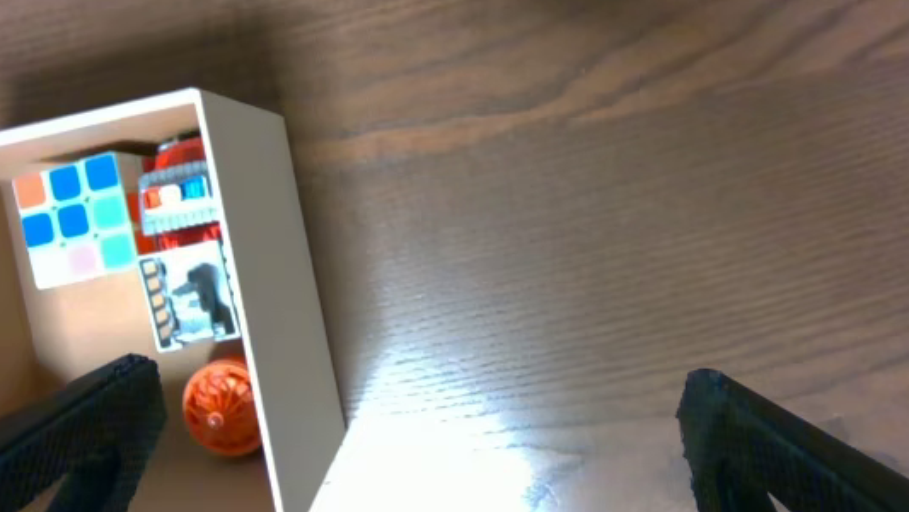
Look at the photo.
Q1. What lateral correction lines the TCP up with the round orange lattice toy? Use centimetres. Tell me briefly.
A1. Looks like 10.4 centimeters left.

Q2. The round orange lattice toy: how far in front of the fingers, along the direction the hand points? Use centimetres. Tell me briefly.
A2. It's 14.7 centimeters.

